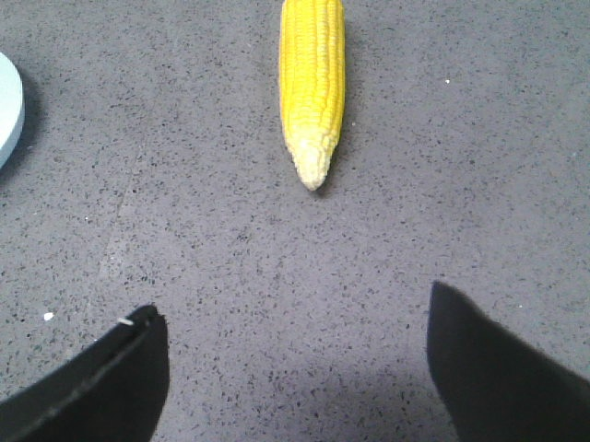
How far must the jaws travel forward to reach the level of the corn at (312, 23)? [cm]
It's 25.9 centimetres.
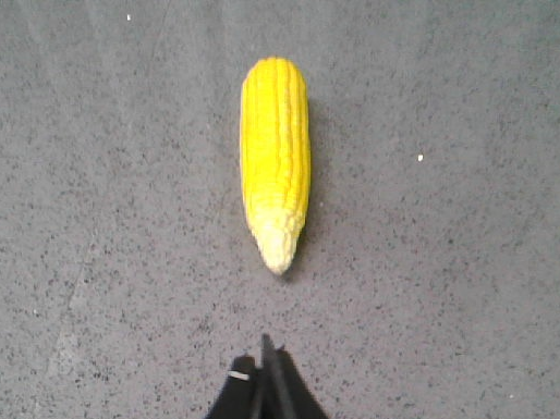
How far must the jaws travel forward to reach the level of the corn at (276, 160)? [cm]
It's 24.1 centimetres.
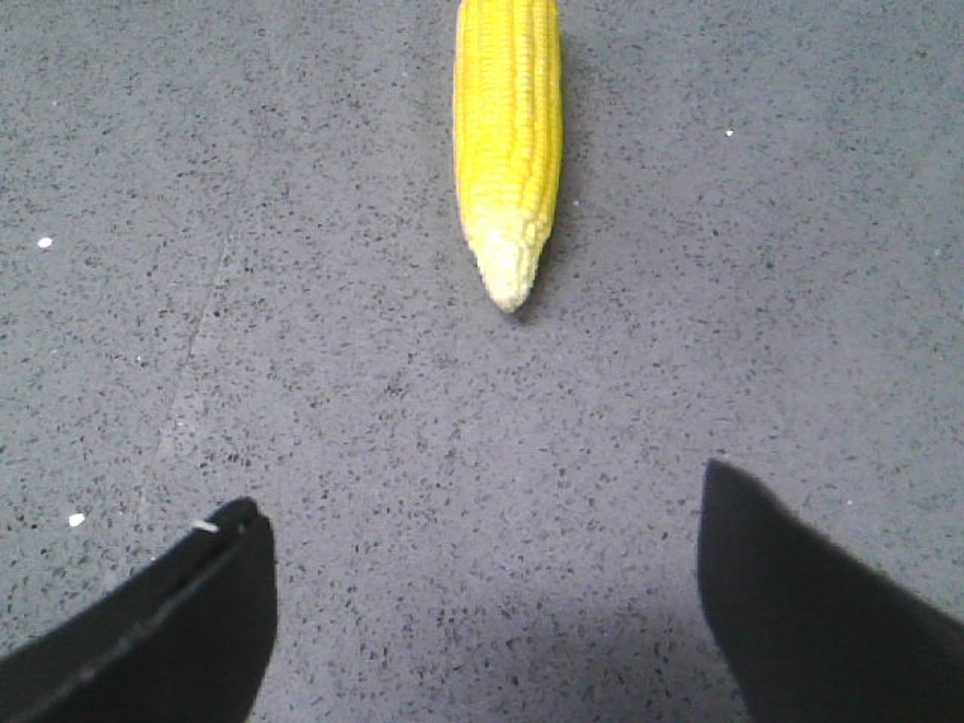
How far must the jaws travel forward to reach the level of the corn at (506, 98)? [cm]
It's 23.1 centimetres.
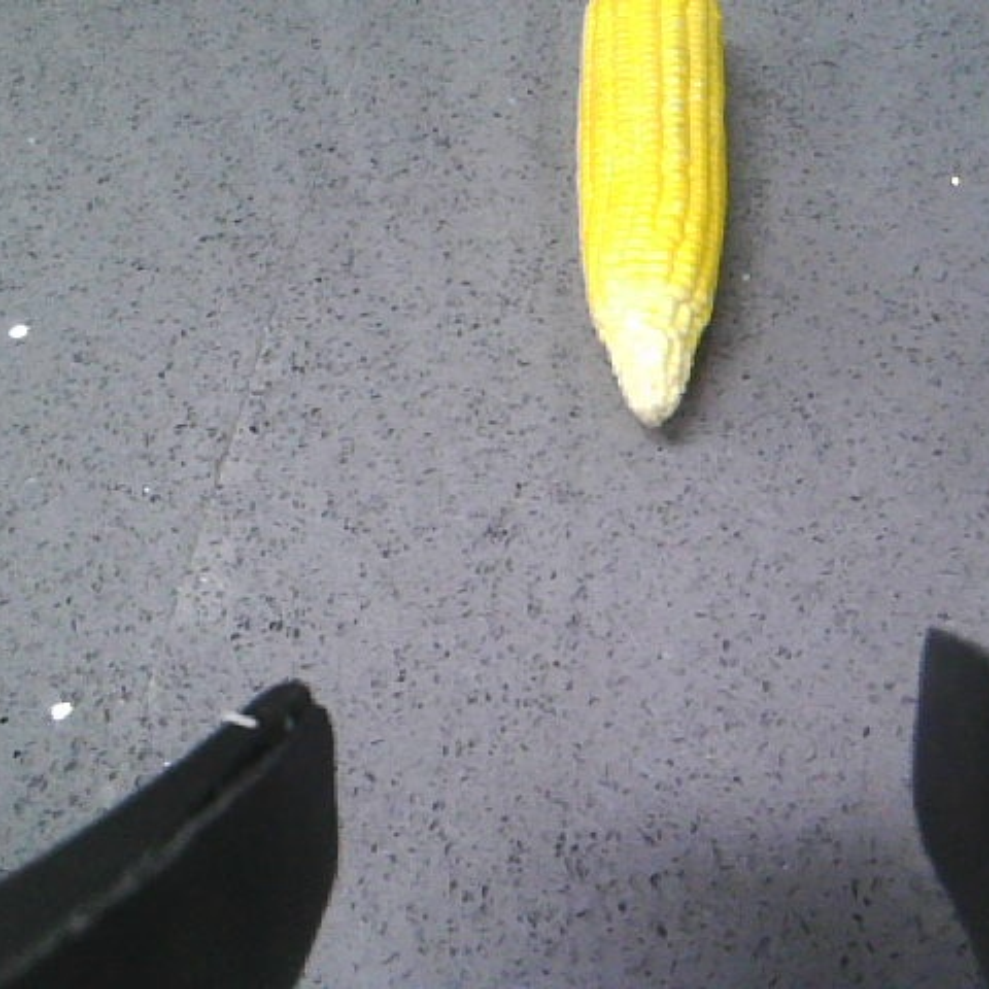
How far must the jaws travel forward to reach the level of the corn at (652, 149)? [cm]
It's 22.6 centimetres.
